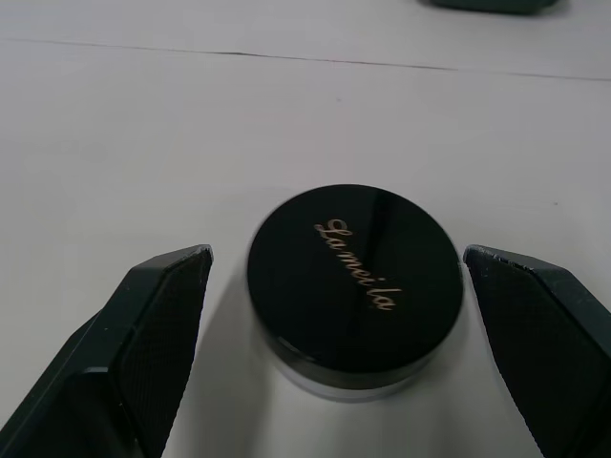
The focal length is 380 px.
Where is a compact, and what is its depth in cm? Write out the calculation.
Pixel: (355, 287)
Endpoints: (283, 203), (419, 359)
Size in pixels = √((419 − 283)² + (359 − 203)²) = 207 px
Actual size ≈ 5.2 cm
Distance from the camera = focal length × actual size / size in pixels = 380 × 5.2 / 207 = 9.5 cm
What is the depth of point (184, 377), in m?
0.08
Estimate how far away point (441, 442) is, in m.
0.09
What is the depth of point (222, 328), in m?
0.11
